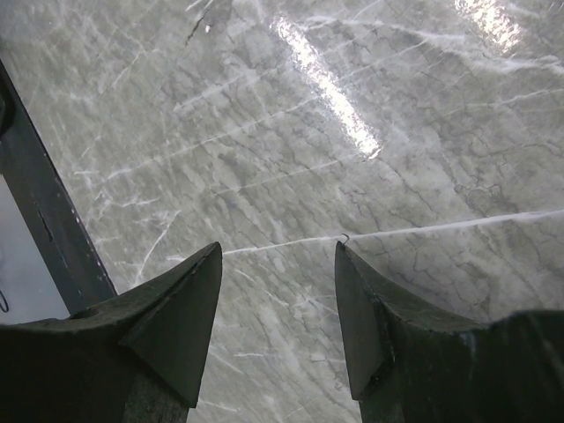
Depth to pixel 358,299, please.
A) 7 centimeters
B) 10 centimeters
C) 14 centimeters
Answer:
B)
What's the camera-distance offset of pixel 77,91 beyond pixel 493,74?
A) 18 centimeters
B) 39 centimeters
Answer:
A)
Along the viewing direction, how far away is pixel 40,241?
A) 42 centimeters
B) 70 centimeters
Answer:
A)
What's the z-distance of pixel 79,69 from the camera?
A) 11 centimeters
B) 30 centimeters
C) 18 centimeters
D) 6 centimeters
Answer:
B)
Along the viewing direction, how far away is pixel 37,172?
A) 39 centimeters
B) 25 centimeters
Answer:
A)
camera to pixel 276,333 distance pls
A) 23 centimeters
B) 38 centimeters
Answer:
A)
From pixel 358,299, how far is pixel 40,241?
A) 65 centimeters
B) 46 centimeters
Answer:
B)
